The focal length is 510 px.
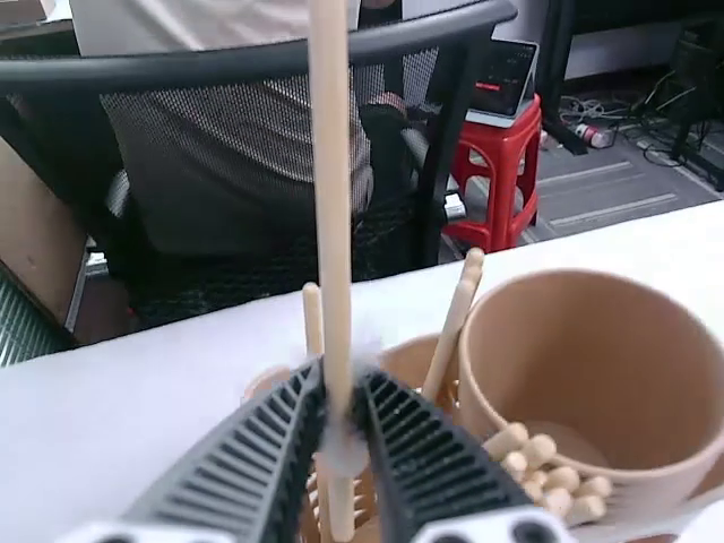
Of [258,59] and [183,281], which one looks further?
[183,281]

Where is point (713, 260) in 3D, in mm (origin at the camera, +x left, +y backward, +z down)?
(-302, -440, -11)

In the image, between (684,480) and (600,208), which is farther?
(600,208)

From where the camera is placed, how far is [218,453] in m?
0.094

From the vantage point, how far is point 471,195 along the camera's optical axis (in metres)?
1.765

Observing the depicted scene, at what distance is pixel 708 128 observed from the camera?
2.108 m

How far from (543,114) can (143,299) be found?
2059 mm

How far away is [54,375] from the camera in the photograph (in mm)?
392

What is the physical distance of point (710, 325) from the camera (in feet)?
1.274

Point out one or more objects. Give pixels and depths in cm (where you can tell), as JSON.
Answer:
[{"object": "top cup", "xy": [589, 372], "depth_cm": 20.1}, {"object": "red stool", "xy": [503, 146], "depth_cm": 135.8}, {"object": "black chair", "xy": [282, 137]}, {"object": "wooden chopstick", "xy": [329, 204], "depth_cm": 10.7}]

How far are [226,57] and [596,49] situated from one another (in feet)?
7.789

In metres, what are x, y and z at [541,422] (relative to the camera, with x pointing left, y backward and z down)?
(-0.079, -0.224, 0.065)

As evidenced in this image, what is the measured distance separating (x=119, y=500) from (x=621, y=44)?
8.716 feet

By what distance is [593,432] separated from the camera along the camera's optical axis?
21.1cm

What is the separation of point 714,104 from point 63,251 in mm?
2310

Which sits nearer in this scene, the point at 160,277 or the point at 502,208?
the point at 160,277

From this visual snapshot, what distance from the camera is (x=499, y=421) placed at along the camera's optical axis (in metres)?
0.139

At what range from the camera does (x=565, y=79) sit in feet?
7.797
